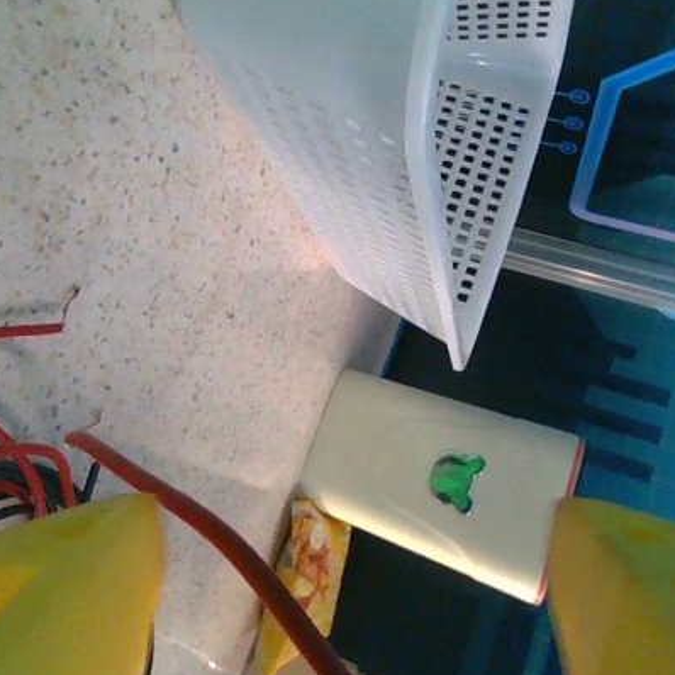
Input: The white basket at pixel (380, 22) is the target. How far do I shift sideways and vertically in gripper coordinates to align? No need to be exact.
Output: Move 1 centimetre to the right and 6 centimetres up.
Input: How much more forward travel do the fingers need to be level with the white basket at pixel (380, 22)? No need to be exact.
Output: 11 centimetres ahead.
